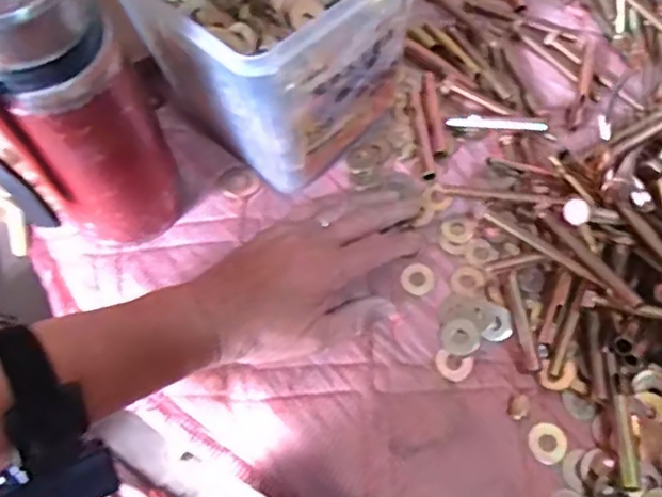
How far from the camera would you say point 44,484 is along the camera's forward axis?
1.198 feet

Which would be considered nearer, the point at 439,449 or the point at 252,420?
the point at 439,449

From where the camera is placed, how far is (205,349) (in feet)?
1.284

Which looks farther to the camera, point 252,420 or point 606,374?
point 252,420

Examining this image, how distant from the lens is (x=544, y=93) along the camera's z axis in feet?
1.627

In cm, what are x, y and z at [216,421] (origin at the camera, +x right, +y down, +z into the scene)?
(-7.5, 11.7, 44.3)

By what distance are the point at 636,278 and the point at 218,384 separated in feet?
0.961

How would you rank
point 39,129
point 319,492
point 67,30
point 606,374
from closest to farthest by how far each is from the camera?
point 67,30 → point 39,129 → point 606,374 → point 319,492

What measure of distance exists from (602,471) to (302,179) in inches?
11.10

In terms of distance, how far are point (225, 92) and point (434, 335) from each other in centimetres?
20.7

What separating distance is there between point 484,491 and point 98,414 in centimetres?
22.3

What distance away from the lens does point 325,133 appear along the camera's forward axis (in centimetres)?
43.9

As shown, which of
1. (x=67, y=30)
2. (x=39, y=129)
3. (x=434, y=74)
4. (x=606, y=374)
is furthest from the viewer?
(x=434, y=74)

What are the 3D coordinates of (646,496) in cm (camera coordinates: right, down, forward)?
(18.5, 14.6, 35.3)

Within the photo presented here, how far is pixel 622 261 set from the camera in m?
0.400

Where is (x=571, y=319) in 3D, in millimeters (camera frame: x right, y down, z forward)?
(160, 47, 397)

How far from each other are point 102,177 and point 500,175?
0.273m

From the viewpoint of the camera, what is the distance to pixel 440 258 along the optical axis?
0.440m

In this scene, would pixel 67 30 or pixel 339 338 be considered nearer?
pixel 67 30

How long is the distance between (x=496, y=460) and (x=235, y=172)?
28.1 cm

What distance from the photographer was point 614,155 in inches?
16.20

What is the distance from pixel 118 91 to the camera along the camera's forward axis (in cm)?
35.2

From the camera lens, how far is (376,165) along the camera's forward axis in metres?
0.484
